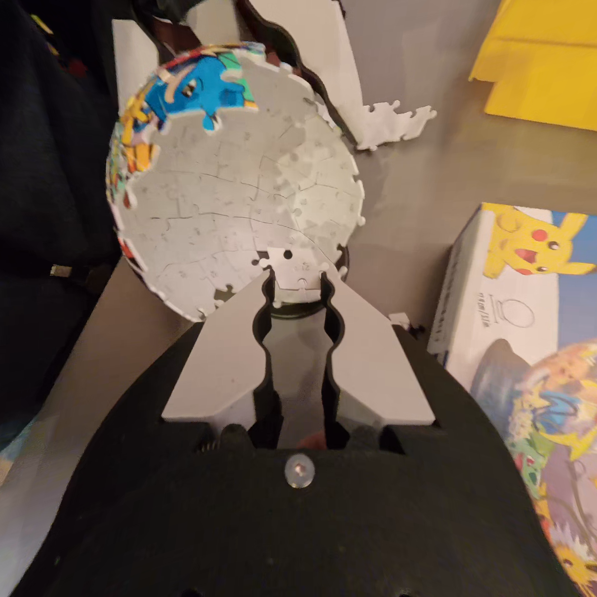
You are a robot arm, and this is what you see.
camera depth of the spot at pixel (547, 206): 6.7 in.
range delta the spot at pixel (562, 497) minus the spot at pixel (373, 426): 1.2 in.
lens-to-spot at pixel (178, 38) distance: 5.4 in.
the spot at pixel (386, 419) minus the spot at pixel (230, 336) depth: -1.0 in.
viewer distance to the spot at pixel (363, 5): 10.3 in.
